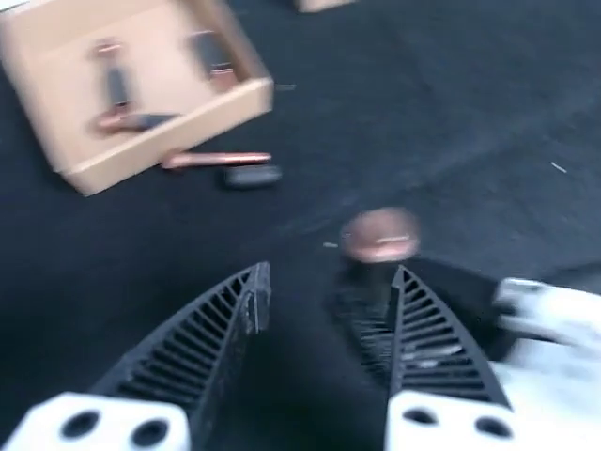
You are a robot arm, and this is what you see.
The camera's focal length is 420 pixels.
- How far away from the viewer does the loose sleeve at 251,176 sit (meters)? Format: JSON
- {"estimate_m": 0.317}
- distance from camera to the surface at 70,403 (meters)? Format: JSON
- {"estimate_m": 0.073}
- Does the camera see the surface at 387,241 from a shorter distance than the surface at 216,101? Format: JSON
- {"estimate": true}
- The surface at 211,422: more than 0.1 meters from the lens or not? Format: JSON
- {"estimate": false}
